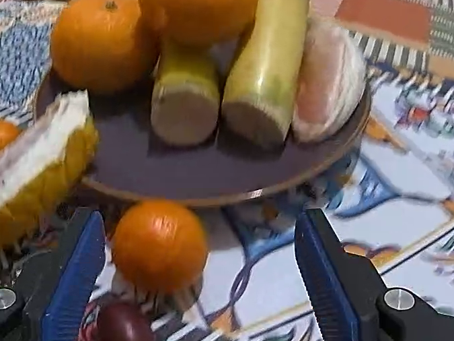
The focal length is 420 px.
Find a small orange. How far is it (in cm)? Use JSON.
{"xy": [158, 243], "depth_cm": 13.8}
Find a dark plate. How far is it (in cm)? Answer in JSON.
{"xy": [225, 170], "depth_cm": 19.4}
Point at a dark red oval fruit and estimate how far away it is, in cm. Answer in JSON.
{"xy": [124, 331], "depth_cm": 13.1}
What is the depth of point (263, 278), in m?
0.160
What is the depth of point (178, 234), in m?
0.142
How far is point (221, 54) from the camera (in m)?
0.222
